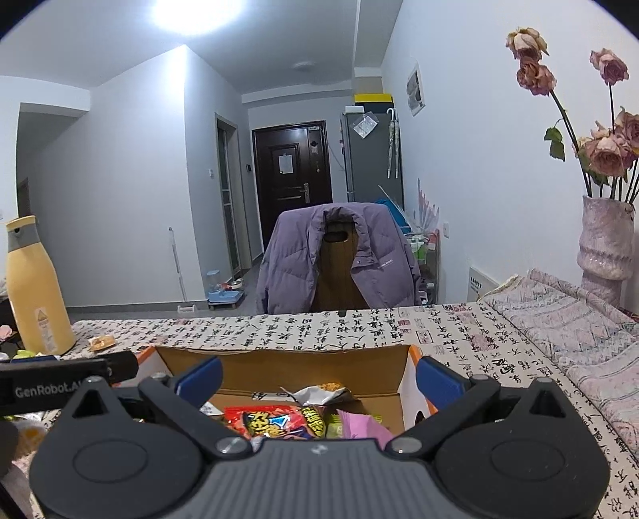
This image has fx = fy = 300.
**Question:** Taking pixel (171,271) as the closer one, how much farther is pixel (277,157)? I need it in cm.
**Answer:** 166 cm

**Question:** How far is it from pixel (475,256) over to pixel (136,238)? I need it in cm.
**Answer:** 290 cm

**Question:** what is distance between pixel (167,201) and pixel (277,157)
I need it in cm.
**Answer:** 237 cm

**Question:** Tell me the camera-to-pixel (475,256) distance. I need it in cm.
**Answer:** 131 cm

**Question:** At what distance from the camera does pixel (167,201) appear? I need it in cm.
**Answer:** 243 cm

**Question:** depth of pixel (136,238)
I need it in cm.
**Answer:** 254 cm

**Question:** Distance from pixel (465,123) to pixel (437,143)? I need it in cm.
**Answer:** 47 cm

